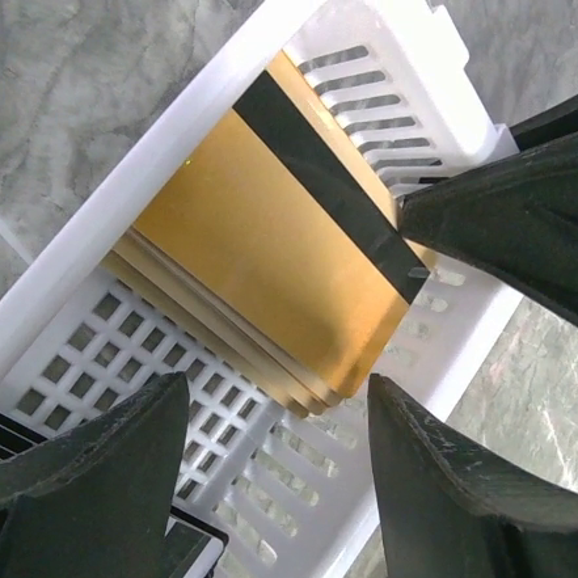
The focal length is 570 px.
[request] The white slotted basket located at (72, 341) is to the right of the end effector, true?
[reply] No.
